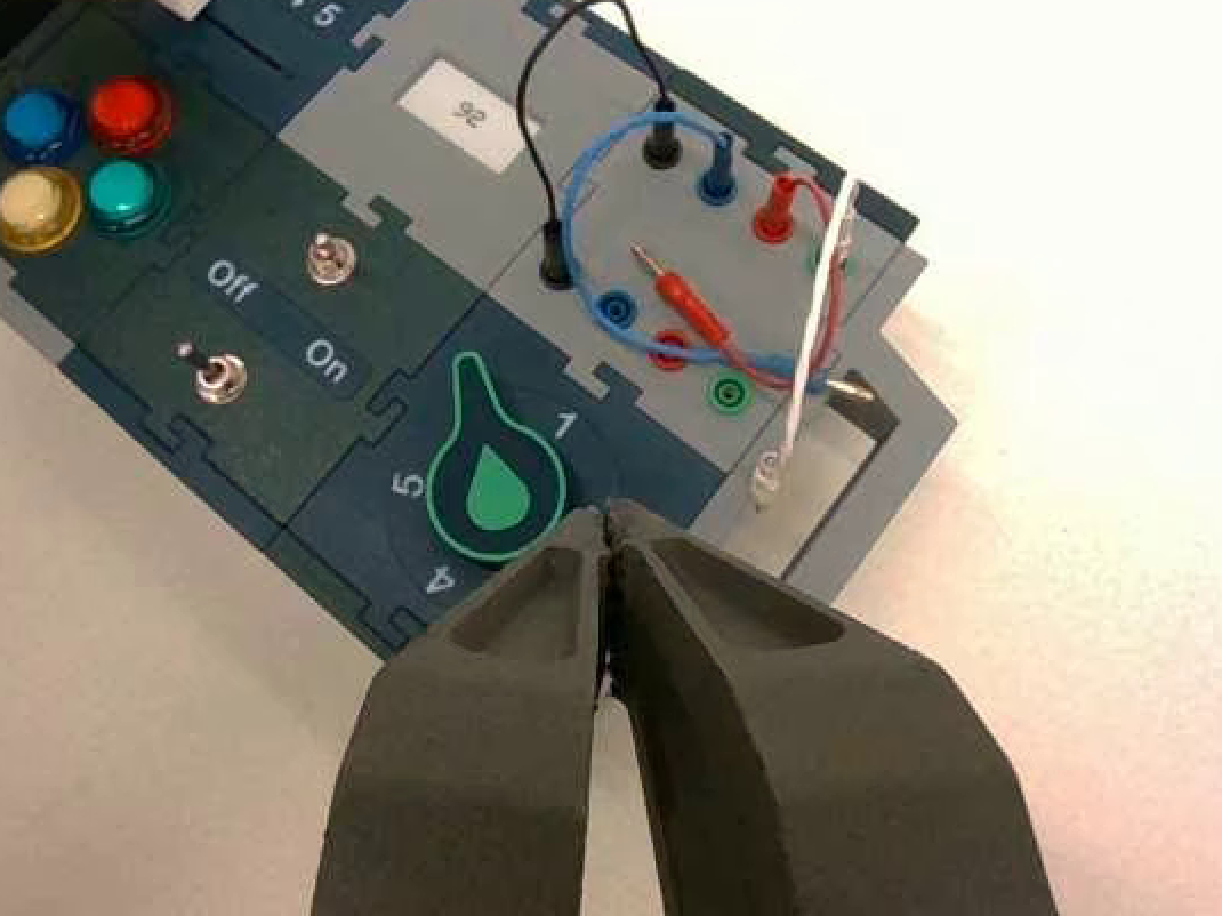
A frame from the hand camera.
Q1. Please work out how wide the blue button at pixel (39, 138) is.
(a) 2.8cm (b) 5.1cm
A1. (a) 2.8cm

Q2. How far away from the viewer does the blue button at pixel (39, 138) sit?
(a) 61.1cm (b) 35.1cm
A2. (b) 35.1cm

